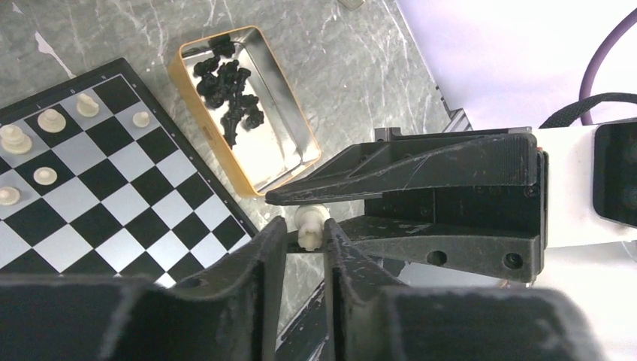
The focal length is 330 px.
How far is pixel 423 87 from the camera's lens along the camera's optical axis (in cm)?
70.3

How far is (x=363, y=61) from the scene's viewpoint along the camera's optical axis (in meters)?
0.594

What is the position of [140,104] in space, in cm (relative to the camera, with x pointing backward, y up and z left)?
(-34.6, 8.4, 19.0)

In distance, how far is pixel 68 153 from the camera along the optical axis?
30.3 cm

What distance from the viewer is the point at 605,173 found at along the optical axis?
14.3 centimetres

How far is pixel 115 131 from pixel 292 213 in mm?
240

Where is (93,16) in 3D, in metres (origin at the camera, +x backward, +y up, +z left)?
(-0.342, 0.177, 0.239)

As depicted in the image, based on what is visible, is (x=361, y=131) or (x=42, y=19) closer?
(x=42, y=19)

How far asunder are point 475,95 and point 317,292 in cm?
58.1

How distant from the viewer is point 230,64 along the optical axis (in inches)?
16.50

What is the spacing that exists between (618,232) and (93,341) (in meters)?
0.193

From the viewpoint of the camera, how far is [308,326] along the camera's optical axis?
0.460m

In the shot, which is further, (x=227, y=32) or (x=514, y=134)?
(x=227, y=32)

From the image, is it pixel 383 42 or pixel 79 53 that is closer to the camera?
pixel 79 53

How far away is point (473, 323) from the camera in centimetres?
3.2

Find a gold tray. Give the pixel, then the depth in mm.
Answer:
(297, 139), 471 mm

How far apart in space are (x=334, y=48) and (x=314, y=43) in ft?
0.141

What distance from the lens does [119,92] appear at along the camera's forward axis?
33.5 cm
